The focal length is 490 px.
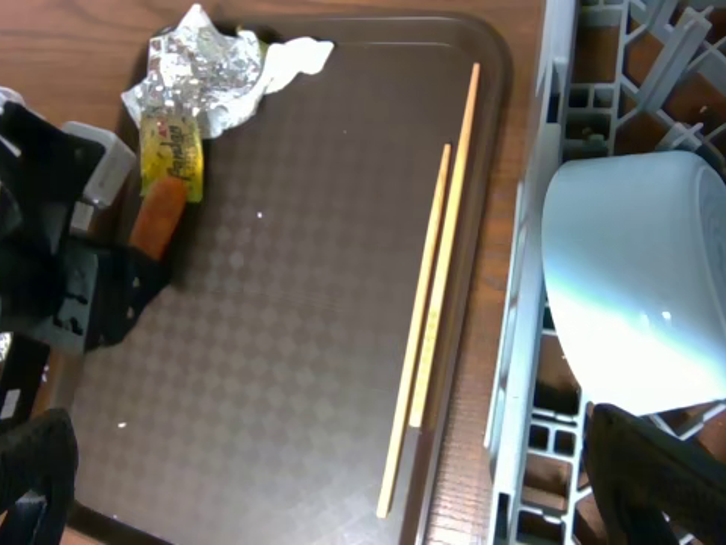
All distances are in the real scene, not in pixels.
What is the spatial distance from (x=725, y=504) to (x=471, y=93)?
0.306m

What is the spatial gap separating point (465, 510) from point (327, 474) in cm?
8.8

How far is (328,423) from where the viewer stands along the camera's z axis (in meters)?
0.323

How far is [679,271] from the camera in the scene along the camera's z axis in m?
0.174

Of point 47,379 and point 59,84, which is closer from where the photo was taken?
point 47,379

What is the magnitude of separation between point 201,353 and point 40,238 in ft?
0.450

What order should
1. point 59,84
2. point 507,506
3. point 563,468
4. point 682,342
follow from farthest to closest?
point 59,84 > point 563,468 > point 507,506 > point 682,342

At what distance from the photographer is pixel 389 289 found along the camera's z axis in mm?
327

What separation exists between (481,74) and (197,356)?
0.281 m

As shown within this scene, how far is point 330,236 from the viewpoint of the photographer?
0.344 m

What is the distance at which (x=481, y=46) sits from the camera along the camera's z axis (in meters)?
0.333

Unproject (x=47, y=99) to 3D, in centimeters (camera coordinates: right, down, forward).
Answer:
(-29.8, -16.4, 44.3)

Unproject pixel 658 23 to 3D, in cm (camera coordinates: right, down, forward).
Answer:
(17.3, -14.6, 29.5)

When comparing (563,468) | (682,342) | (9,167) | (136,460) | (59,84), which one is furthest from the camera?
(59,84)

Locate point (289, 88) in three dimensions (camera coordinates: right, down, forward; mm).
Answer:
(-57, -141, 372)

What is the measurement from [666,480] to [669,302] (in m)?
0.122

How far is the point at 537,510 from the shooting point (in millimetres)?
277

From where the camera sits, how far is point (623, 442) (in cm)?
8.1

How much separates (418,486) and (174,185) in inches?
10.77

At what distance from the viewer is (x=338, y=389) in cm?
32.6

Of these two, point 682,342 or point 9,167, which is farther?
point 9,167

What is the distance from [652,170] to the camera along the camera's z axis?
7.64 inches

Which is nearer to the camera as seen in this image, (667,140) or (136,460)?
(667,140)
